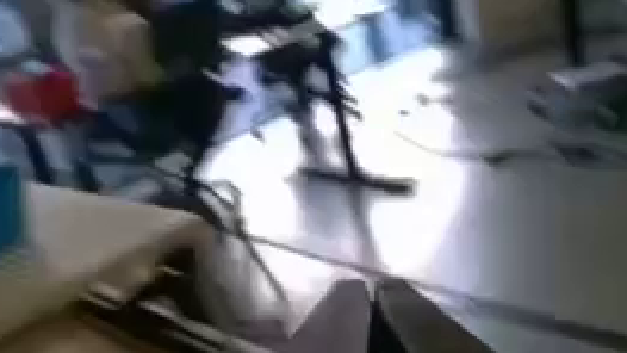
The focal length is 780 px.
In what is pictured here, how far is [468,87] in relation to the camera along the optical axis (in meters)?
4.302

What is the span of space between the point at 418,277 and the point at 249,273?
63.8 centimetres

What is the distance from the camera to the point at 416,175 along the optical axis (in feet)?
10.586

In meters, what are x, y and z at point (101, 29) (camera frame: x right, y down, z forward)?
(-0.825, -0.569, 3.046)

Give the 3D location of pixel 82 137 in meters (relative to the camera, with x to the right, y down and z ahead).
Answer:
(-0.807, -0.137, 2.732)

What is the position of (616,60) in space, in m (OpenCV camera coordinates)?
(1.381, -0.527, 3.602)

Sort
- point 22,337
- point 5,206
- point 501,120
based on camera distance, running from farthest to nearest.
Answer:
point 501,120
point 22,337
point 5,206

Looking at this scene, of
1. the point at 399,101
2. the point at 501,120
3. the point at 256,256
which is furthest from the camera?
the point at 399,101

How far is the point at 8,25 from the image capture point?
3.483 m

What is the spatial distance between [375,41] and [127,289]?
13.462ft

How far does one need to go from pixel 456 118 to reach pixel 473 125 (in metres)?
0.196

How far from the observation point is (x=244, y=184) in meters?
3.637

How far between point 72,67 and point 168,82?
0.313 metres

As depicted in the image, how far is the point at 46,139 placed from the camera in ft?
9.101

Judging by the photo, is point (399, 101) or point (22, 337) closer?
point (22, 337)

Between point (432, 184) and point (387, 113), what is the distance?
114.8 centimetres

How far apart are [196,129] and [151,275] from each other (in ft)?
6.984

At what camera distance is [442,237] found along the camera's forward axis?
262.7 centimetres

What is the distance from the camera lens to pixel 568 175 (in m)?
2.860

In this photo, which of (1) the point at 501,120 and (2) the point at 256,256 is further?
(1) the point at 501,120

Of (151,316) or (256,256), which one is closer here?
(151,316)

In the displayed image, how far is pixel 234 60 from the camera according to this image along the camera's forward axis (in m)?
2.907

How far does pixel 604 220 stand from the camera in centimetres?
246.7
